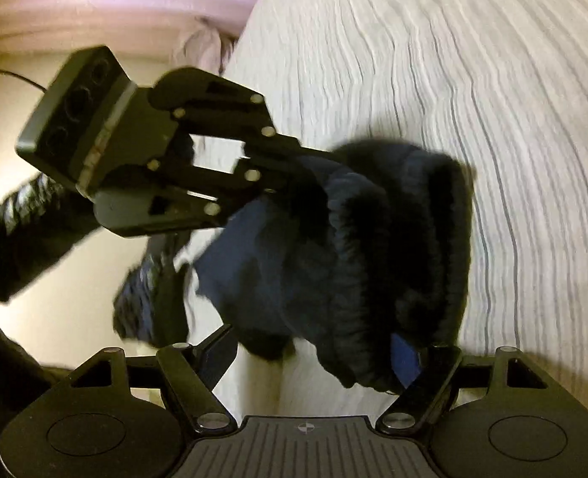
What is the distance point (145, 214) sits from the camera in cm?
15.0

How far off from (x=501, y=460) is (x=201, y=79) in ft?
0.693

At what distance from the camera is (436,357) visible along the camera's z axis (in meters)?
0.085

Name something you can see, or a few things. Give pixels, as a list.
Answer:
- garment [373,240]
- bedspread [517,130]

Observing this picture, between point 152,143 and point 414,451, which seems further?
point 152,143

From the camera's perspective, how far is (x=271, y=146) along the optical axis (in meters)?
0.174

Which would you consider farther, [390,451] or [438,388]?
[438,388]

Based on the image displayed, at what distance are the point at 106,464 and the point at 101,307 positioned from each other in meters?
1.795

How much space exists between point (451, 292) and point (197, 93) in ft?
0.578

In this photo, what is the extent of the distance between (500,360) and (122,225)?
17.8 cm

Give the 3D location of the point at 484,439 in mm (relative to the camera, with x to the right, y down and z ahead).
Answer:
(36, 38, 43)

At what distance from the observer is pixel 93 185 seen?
0.155 m

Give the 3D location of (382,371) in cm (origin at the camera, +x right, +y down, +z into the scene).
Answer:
(4.2, 6.2, 13.5)

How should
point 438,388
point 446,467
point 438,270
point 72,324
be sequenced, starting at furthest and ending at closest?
point 72,324
point 438,270
point 438,388
point 446,467

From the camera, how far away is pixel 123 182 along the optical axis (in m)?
0.155

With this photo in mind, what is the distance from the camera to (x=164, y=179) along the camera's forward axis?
0.154m

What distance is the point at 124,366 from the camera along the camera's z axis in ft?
0.242

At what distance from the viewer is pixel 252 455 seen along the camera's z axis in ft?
0.149
